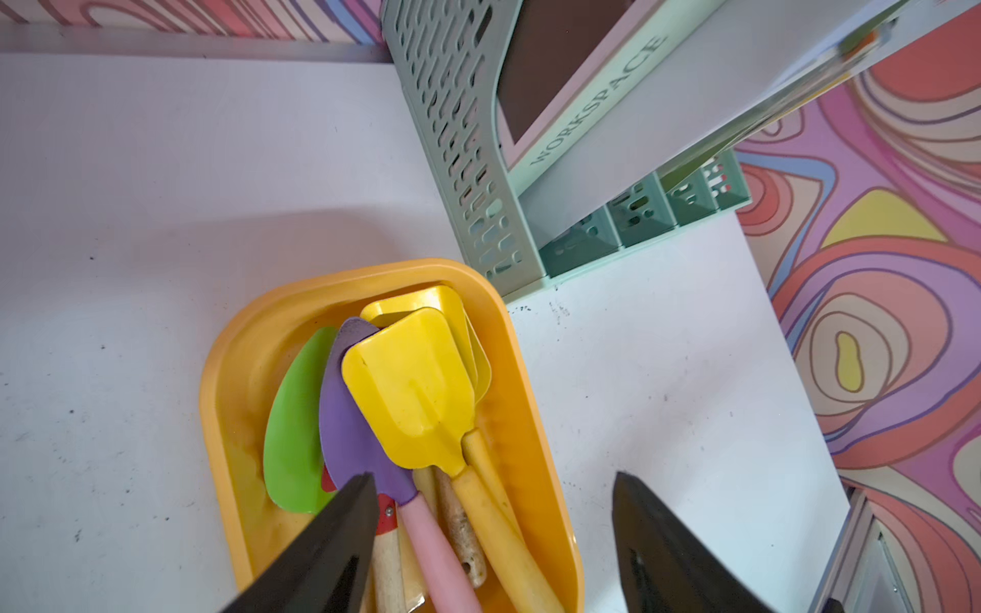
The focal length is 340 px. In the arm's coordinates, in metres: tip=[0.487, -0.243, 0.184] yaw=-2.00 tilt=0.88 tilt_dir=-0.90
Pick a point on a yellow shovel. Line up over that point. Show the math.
Yellow shovel: at (412, 388)
Where the gripper would land: (389, 450)
Offset right in the picture: about 0.013 m
Offset up in the picture: about 0.034 m
Picture right, in the arm's axes = (cos(yaw), sin(yaw)) = (cos(-2.00), sin(-2.00)) = (-0.416, -0.909)
Picture up, in the arm's axes = (-sin(yaw), cos(yaw)) = (0.909, -0.416)
Move = offset right * picture right + offset up * picture up = 0.013 * (-0.416, -0.909) + 0.034 * (0.909, -0.416) = (0.025, -0.026) m
New position = tip + move = (0.487, -0.243) + (0.025, -0.026) = (0.512, -0.269) m
Length of the move = sqrt(0.025^2 + (-0.026)^2) = 0.036 m
Already lined up (within 0.02 m)? 0.036 >= 0.02, so no
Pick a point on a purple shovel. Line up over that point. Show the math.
Purple shovel: at (350, 425)
Where the gripper would land: (389, 450)
Offset right in the picture: about -0.024 m
Offset up in the picture: about 0.013 m
Picture right, in the arm's axes = (cos(yaw), sin(yaw)) = (cos(-2.00), sin(-2.00)) = (-0.416, -0.909)
Picture up, in the arm's axes = (-sin(yaw), cos(yaw)) = (0.909, -0.416)
Move = offset right * picture right + offset up * picture up = -0.024 * (-0.416, -0.909) + 0.013 * (0.909, -0.416) = (0.022, 0.016) m
New position = tip + move = (0.487, -0.243) + (0.022, 0.016) = (0.509, -0.227) m
Length of the move = sqrt(0.022^2 + 0.016^2) = 0.027 m
Already lined up (within 0.02 m)? 0.027 >= 0.02, so no
